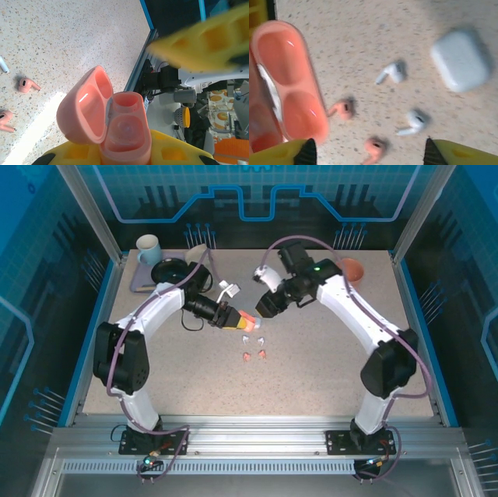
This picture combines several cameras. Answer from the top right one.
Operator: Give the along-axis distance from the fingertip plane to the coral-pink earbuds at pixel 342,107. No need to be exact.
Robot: 17 cm
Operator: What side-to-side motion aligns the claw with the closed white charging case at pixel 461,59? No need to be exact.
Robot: right by 9 cm
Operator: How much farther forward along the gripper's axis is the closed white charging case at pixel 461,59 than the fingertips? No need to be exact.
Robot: 17 cm
